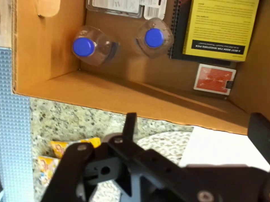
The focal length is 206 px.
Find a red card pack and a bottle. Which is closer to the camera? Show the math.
Red card pack: at (214, 79), depth ≈ 51.4 cm
Bottle: at (99, 47), depth ≈ 35.9 cm
Comparison: 35.9 < 51.4
Answer: bottle
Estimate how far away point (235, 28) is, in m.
0.459
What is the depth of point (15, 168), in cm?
160.2
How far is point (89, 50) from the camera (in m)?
0.333
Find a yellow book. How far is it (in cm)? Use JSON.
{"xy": [221, 25], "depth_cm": 45.7}
